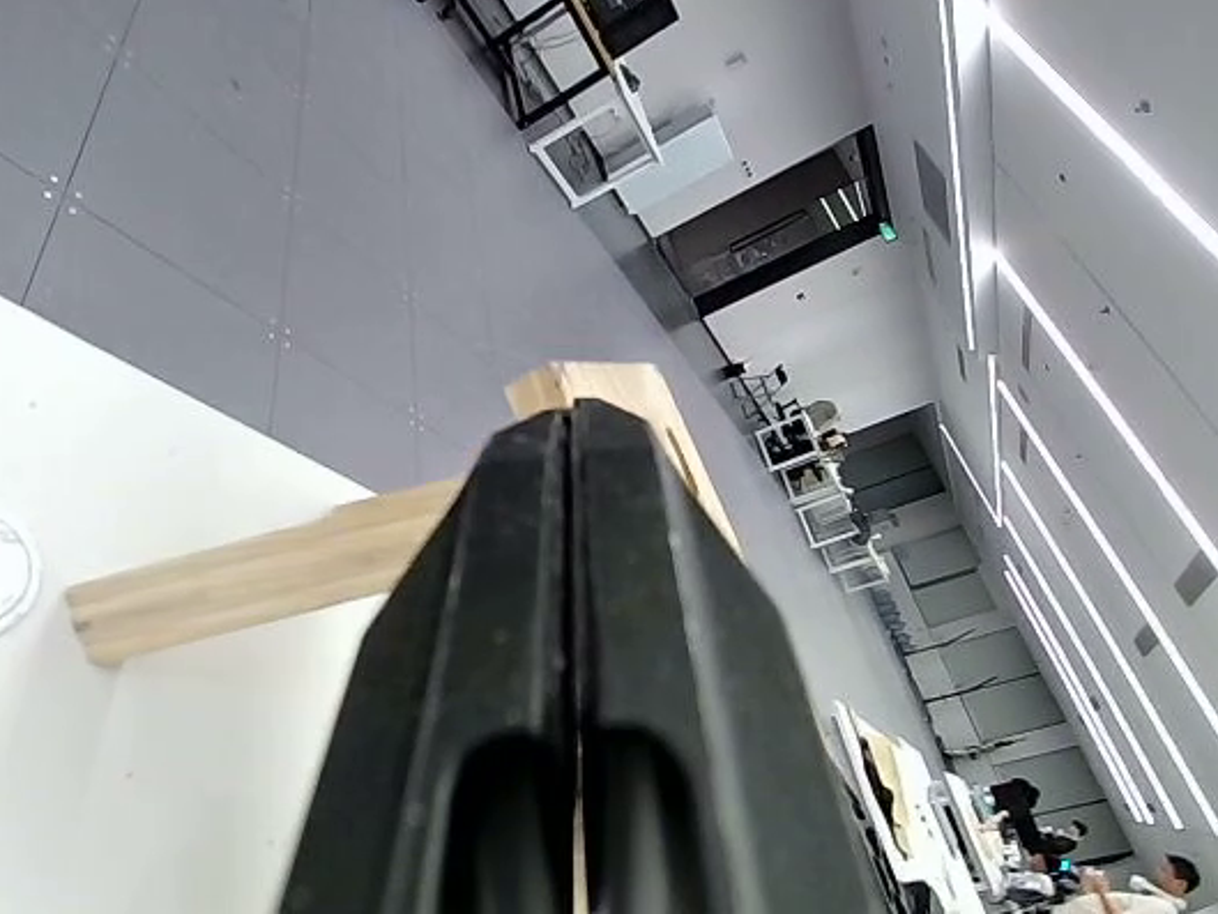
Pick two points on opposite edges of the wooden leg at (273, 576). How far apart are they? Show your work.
Real span ≈ 4.1 cm
Opposite edges: (262, 534), (284, 616)
Span in the image = sqrt((284 - 262)^2 + (616 - 534)^2) = 85 px
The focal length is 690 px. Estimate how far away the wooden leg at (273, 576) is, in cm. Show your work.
Depth = focal length * real span / span in the image = 690 * 4.1 / 85 = 33.3 cm
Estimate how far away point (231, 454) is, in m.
0.45
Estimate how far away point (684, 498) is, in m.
0.07
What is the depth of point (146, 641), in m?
0.33
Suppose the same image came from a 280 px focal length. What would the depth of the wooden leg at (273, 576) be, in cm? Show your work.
Depth = focal length * real span / span in the image = 280 * 4.1 / 85 = 13.5 cm
